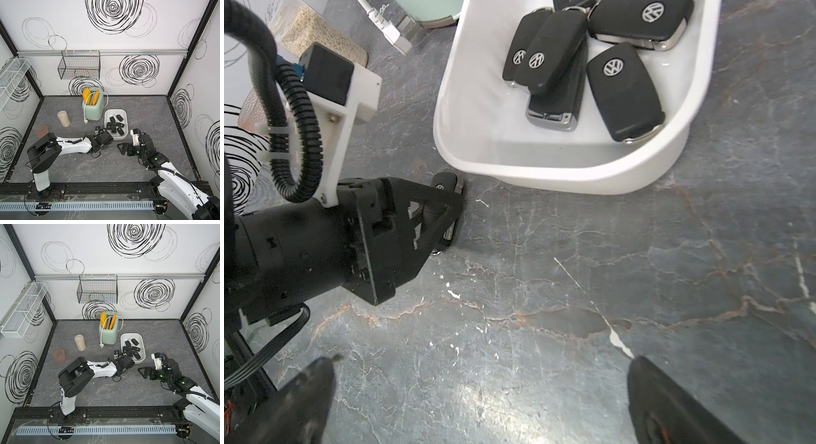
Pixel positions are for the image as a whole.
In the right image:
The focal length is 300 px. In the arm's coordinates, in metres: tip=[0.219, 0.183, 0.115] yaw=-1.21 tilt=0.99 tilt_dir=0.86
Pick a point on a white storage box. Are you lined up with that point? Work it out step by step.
White storage box: pixel (572, 183)
Spot straight below the gripper: (592, 341)
Offset right in the image ≈ 0.017 m (measured in the arm's xy plane; from this camera angle, the point appears left of the landing spot)
Offset up in the image ≈ 0.071 m
Image right, in the arm's axes = (cos(yaw), sin(yaw)) = (cos(-1.21), sin(-1.21)) = (0.353, -0.936)
Image up, in the arm's axes = (-sin(yaw), cos(yaw)) = (0.936, 0.353)
Move = offset right · image right + offset up · image up = 0.017 · (0.353, -0.936) + 0.071 · (0.936, 0.353) = (0.072, 0.009) m
New position = tip + move = (0.219, 0.183) + (0.072, 0.009) = (0.291, 0.192) m
Distance to move = √(0.072² + 0.009²) = 0.073 m
Lined up (within 0.02 m)? 0.073 ≥ 0.02, so no
